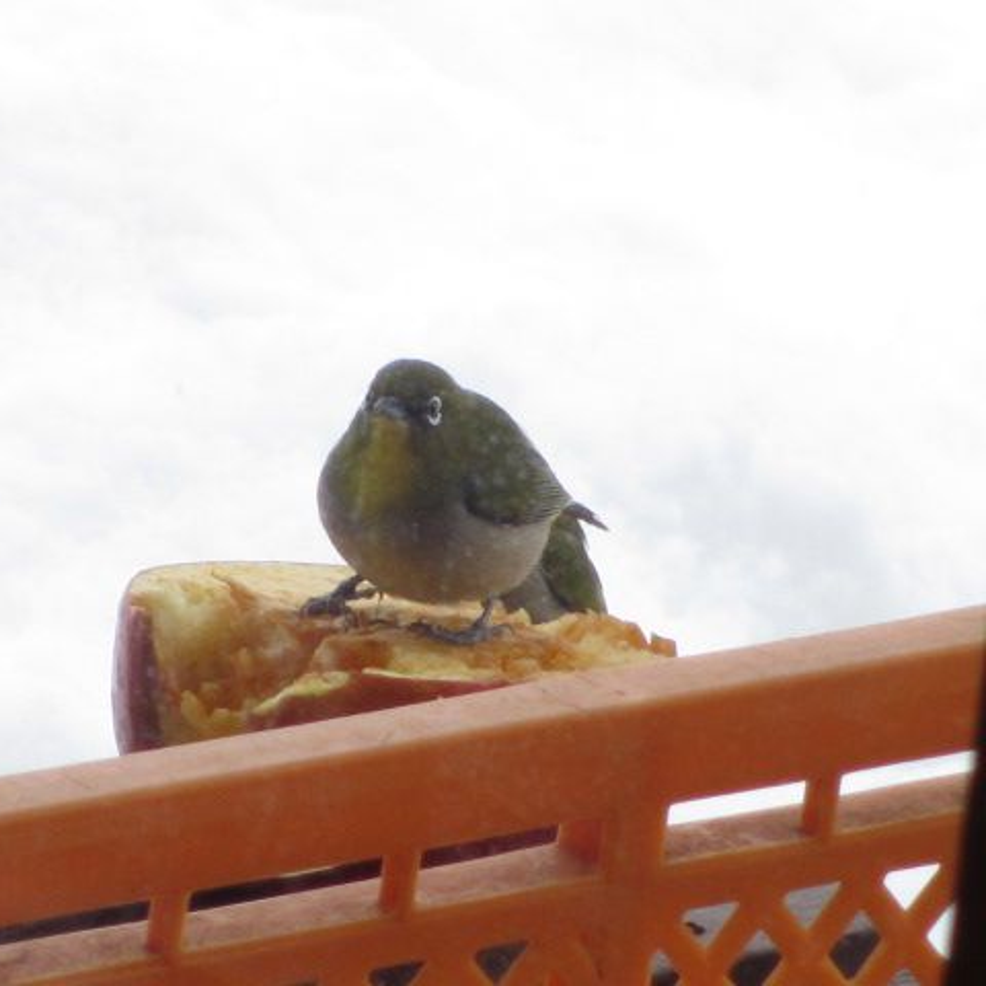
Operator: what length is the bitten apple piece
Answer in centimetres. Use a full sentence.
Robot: Along its longest axis, the bitten apple piece measures 7.7 cm.
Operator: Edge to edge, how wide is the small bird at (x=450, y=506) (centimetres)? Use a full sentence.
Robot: The real-world width of the small bird at (x=450, y=506) is close to 4.2 cm.
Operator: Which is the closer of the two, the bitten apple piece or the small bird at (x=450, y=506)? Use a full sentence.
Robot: Comparing how far the bitten apple piece and the small bird at (x=450, y=506) are from the camera, the nearer is the bitten apple piece.
